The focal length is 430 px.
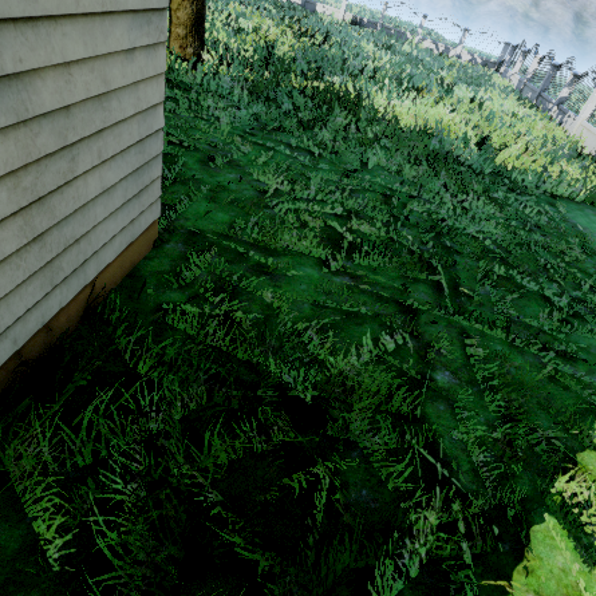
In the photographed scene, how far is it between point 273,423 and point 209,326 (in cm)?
123

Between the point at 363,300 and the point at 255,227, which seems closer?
the point at 363,300

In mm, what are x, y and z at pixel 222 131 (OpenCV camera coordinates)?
(-1511, -3335, 8913)

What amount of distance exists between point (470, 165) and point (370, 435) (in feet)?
31.4

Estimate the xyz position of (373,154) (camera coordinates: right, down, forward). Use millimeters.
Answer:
(1679, -3164, 9715)

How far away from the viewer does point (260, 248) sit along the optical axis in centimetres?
574

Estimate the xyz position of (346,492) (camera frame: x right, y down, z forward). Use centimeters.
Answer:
(36, 146, 312)

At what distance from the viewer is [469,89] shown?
2089 cm

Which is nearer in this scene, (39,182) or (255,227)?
(39,182)

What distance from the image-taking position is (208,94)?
422 inches

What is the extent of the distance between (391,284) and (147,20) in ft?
12.8

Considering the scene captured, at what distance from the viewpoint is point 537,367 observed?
16.8 feet

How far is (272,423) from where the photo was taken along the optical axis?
11.7 feet

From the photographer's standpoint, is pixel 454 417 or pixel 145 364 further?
pixel 454 417

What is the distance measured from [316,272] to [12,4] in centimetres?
390

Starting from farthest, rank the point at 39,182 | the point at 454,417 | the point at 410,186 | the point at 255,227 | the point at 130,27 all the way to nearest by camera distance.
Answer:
1. the point at 410,186
2. the point at 255,227
3. the point at 454,417
4. the point at 130,27
5. the point at 39,182

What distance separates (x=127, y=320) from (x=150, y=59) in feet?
7.50

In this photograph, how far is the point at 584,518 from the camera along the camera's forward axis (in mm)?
3496

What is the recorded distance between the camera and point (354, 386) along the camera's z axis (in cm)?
415

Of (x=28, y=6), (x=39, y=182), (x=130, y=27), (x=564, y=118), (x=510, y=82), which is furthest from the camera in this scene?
(x=510, y=82)

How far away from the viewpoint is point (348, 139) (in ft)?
34.4

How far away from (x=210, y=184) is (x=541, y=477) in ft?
19.2

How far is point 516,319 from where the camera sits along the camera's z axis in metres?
5.84
